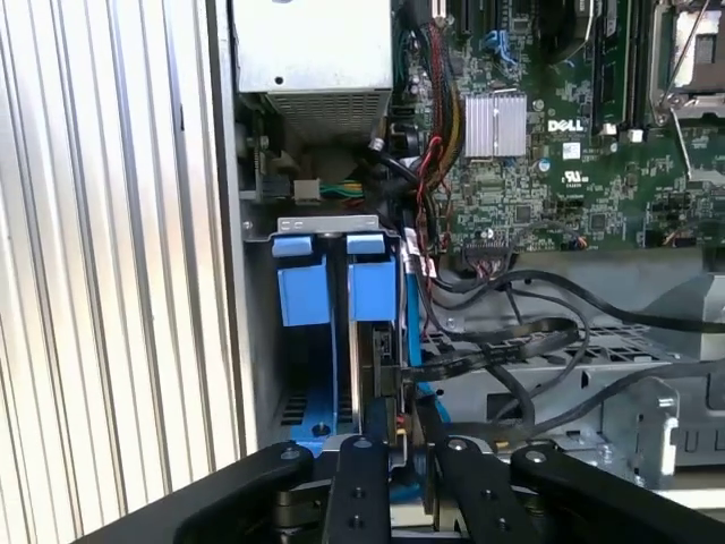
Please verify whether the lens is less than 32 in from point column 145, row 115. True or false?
True
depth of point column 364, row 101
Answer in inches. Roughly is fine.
8
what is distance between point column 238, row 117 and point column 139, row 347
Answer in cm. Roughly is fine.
24
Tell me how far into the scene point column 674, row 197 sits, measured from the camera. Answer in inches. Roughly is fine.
13
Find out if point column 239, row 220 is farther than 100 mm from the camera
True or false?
True
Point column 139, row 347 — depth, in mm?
354
